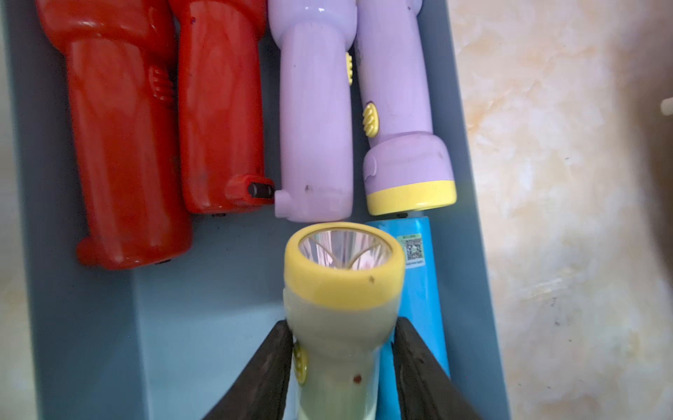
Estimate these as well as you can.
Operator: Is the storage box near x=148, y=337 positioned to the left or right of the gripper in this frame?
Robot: left
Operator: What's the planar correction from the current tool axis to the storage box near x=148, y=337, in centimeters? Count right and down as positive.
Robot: [-9.7, 2.3]
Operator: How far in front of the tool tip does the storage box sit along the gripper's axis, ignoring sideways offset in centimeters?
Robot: 1.5
